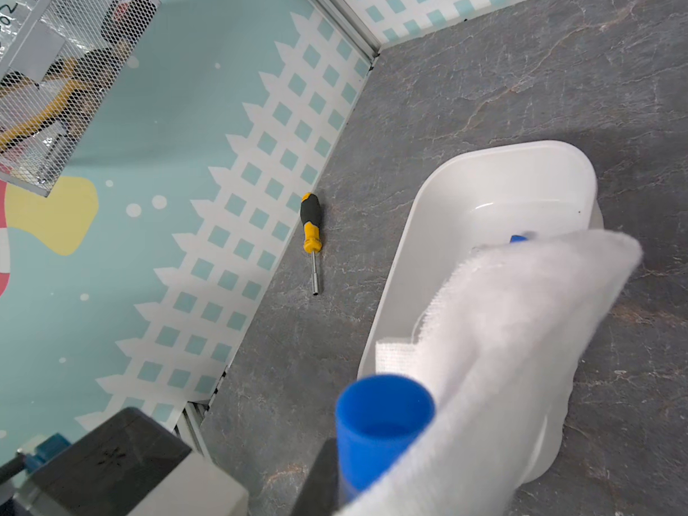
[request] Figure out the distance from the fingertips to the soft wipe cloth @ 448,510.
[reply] 3.4cm
